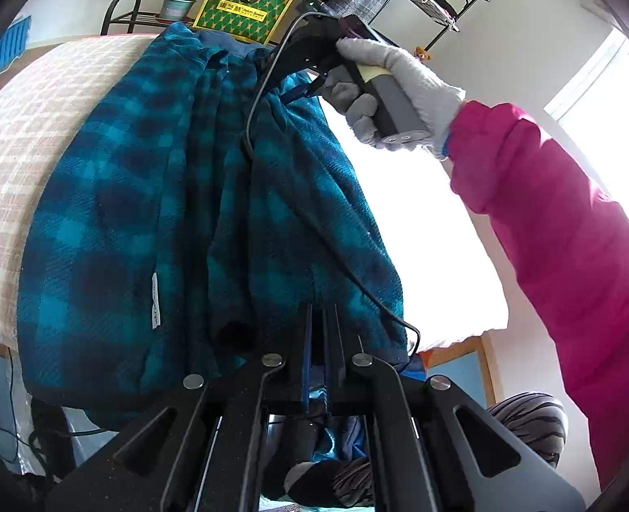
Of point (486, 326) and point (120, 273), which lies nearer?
point (120, 273)

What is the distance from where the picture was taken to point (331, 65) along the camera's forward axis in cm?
18.9

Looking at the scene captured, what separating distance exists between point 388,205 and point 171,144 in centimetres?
33.5

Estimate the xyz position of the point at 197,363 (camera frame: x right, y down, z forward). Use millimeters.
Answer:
(-66, 61, 122)

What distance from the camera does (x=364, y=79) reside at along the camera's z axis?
179 millimetres

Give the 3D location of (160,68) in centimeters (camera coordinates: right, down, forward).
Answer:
(-19.6, -23.6, 20.7)

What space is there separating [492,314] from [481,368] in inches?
25.62

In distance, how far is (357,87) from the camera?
187 millimetres

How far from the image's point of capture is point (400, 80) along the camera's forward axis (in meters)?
0.174

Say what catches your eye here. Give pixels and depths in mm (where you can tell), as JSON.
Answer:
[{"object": "potted plant", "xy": [176, 5]}, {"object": "black cable", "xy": [352, 276]}, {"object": "small white label", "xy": [154, 301], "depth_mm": 122}]

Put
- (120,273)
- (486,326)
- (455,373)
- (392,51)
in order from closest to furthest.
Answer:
(120,273)
(392,51)
(486,326)
(455,373)

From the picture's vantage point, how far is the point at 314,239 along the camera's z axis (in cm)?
18.1

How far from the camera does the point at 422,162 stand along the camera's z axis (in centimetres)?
62.0

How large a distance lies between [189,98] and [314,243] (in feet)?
0.694

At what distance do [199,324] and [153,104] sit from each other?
0.218 m

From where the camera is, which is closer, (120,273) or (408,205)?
(120,273)

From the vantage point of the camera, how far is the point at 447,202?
57.4 cm

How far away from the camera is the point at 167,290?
0.424ft
